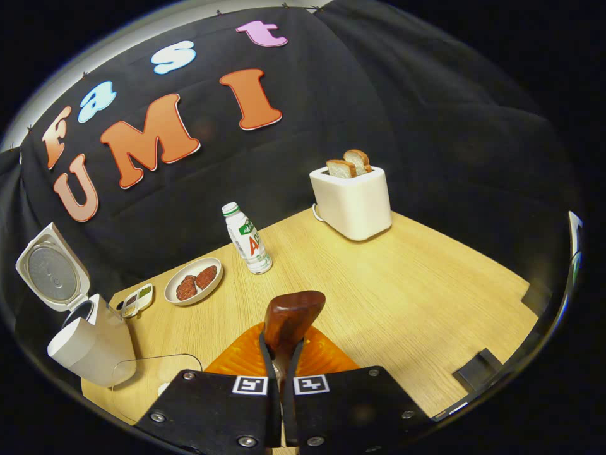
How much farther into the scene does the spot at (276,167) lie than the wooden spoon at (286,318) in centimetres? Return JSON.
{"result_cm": 61.4}

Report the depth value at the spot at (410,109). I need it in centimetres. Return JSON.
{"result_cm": 57.4}

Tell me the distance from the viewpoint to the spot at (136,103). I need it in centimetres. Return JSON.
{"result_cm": 40.7}

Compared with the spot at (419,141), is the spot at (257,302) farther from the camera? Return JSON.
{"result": false}

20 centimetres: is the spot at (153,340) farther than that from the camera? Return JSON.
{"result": true}

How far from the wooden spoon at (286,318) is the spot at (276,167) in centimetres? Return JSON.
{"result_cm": 68.9}

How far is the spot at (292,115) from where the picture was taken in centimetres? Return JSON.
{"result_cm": 63.6}

